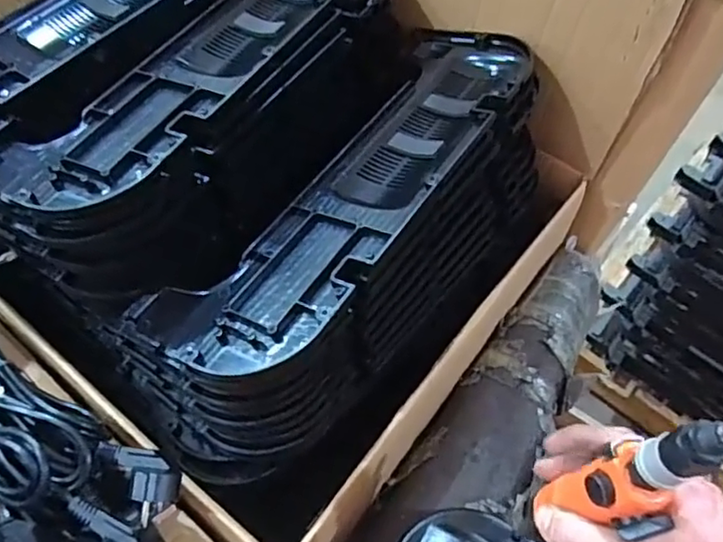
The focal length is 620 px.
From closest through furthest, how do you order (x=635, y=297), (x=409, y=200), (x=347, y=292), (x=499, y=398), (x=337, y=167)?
(x=347, y=292)
(x=409, y=200)
(x=337, y=167)
(x=499, y=398)
(x=635, y=297)

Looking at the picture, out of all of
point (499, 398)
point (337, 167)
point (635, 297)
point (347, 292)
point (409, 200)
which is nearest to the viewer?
point (347, 292)

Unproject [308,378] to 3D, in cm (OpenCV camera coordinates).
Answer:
(-4.2, 8.6, 48.8)

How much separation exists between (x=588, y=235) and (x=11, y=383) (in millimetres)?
664

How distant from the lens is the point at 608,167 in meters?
0.713

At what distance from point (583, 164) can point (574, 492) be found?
17.06 inches

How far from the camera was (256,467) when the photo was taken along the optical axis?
1.833ft

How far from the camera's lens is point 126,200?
1.543 feet

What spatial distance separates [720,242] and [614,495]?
1.078 m

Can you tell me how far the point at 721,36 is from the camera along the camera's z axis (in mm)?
573

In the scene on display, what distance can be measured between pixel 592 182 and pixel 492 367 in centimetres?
25.3

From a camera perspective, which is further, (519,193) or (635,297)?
(635,297)

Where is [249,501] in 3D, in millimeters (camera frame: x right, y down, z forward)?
(-102, 210, 558)

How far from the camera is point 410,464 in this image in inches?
24.58

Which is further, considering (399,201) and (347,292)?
(399,201)

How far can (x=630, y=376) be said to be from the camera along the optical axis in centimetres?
153.9

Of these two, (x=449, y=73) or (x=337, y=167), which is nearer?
(x=337, y=167)

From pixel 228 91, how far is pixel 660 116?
450 millimetres

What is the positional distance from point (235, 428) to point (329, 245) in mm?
170

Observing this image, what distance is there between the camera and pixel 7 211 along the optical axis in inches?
19.41

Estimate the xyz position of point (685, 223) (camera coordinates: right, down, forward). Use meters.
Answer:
(0.650, -0.095, 1.266)

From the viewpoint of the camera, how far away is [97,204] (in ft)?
1.516

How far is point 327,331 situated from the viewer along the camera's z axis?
0.461 metres
